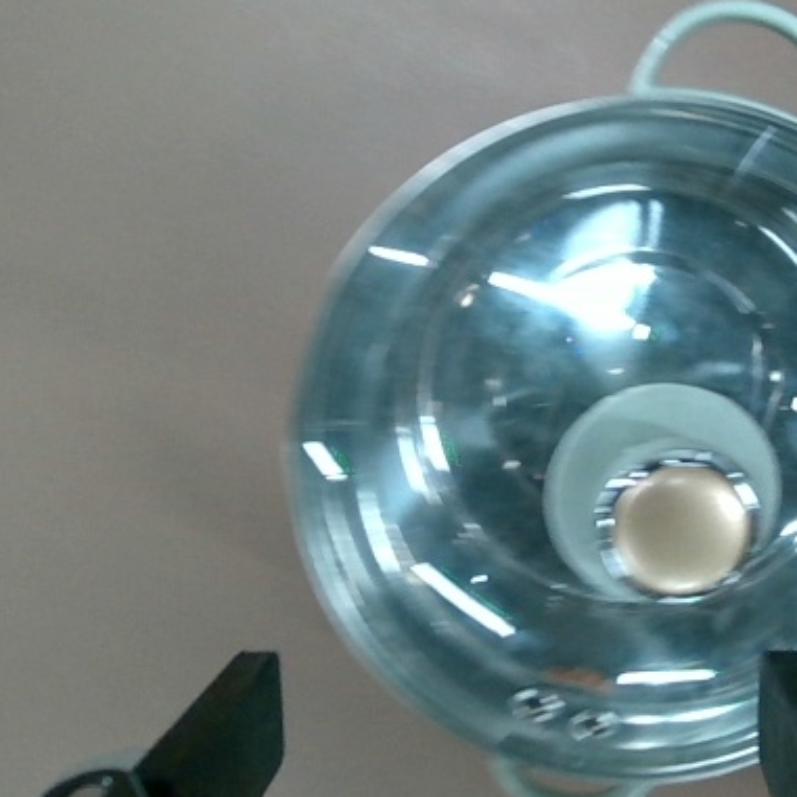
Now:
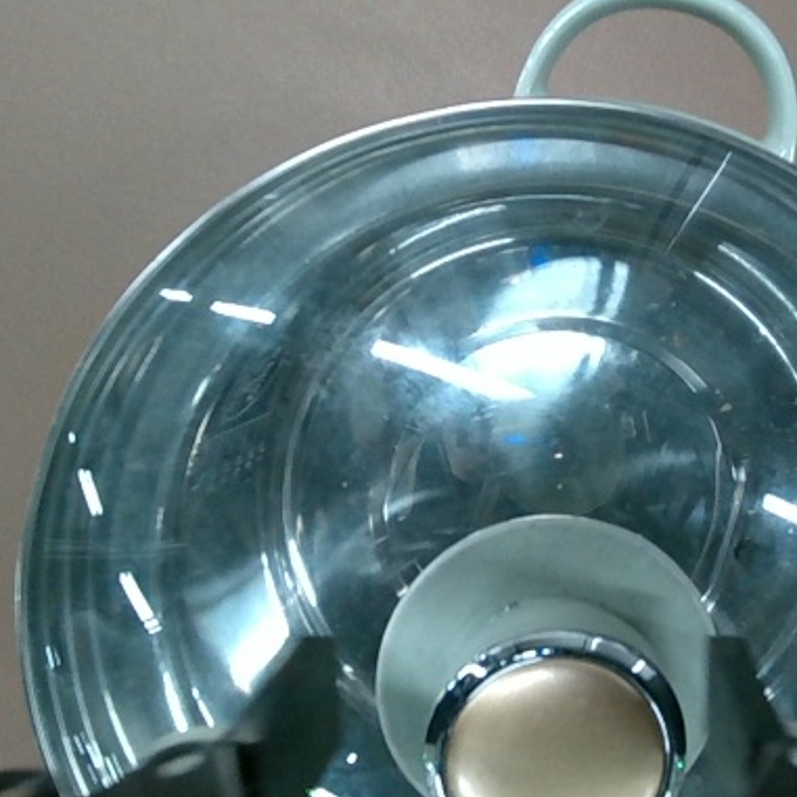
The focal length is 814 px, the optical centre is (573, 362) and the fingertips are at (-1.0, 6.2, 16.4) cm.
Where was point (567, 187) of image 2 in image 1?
[659, 155]
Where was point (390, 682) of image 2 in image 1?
[560, 494]
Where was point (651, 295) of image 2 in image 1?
[714, 236]
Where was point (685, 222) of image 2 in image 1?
[748, 182]
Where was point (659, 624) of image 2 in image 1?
[741, 456]
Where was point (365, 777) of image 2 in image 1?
[494, 588]
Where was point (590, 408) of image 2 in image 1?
[663, 323]
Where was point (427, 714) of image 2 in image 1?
[591, 509]
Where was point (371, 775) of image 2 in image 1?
[498, 587]
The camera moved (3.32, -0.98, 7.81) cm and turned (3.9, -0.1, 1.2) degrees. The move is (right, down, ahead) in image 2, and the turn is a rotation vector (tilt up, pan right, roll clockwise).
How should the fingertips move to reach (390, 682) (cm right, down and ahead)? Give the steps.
Same point in image 1: (560, 494)
Lens distortion: small
Corrected for the turn = (560, 494) rotated by (-3.9, 0.1, -1.2) degrees = (565, 552)
Shift in x = 565 - 390 = 175 px
Pixels from centre = 565 - 573 = -8 px
Depth = (focal length * move right - pixels from centre * move ahead) / shift = (814 * 3.32 - (-8) * 7.81) / 175 = (2702.48 - (-62.48)) / 175 = 2764.96 / 175 = 15.8 cm
Right of the camera = (x - centre x) * depth / focal length = (390 - 573) * 15.8 / 814 = -3.6 cm
Down from the camera = (y - centre y) * depth / focal length = (682 - 362) * 15.8 / 814 = 6.2 cm
Offset = (right, down, depth) - fingertips = (-3.6, 6.2, 15.8) - (-1.0, 6.2, 16.4) = (-2.6, 0.0, -0.6) cm
Is that point where the fingertips would close? maybe
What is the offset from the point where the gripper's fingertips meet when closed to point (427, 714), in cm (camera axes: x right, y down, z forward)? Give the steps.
Same point in image 1: (591, 509)
Lens distortion: small
Corrected for the turn = (591, 509) rotated by (-3.9, 0.1, -1.2) degrees = (596, 567)
Shift in x = 596 - 427 = 169 px
Pixels from centre = 596 - 573 = 23 px
Depth = (focal length * move right - pixels from centre * move ahead) / shift = (814 * 3.32 - 23 * 7.81) / 169 = (2702.48 - 179.63) / 169 = 2522.85 / 169 = 14.9 cm
Right of the camera = (x - centre x) * depth / focal length = (427 - 573) * 14.9 / 814 = -2.7 cm
Down from the camera = (y - centre y) * depth / focal length = (714 - 362) * 14.9 / 814 = 6.4 cm
Offset = (right, down, depth) - fingertips = (-2.7, 6.4, 14.9) - (-1.0, 6.2, 16.4) = (-1.7, 0.2, -1.5) cm
Is that point where the fingertips would close? yes
